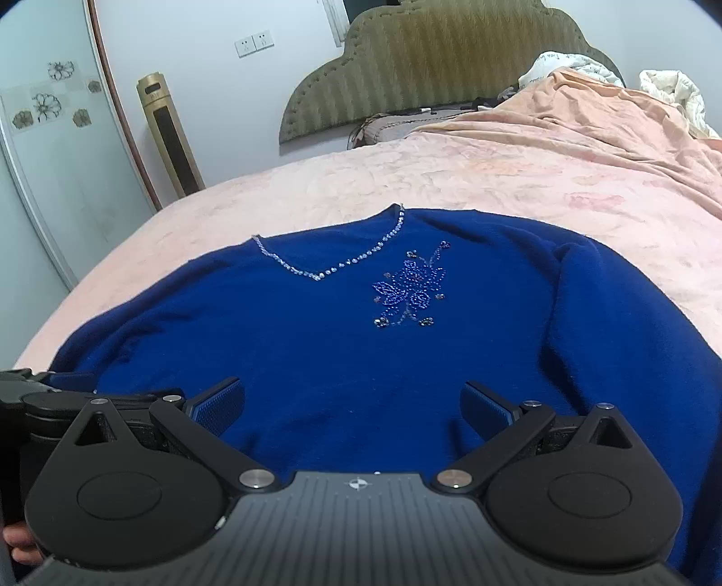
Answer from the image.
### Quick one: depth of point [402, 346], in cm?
22.1

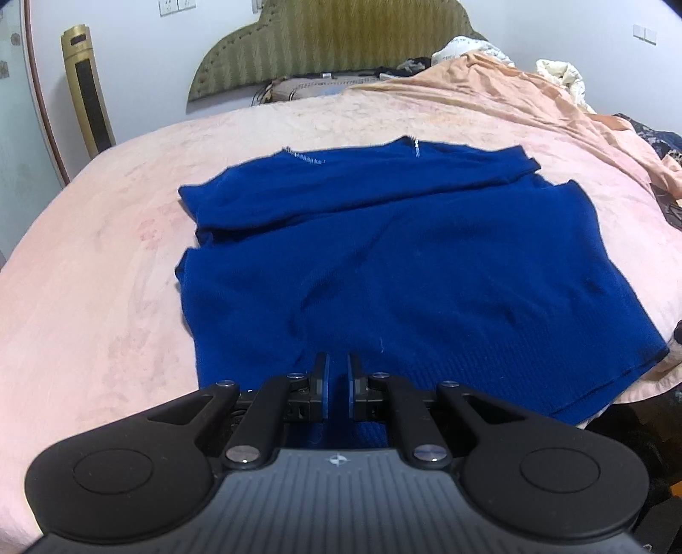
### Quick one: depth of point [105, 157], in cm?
59.5

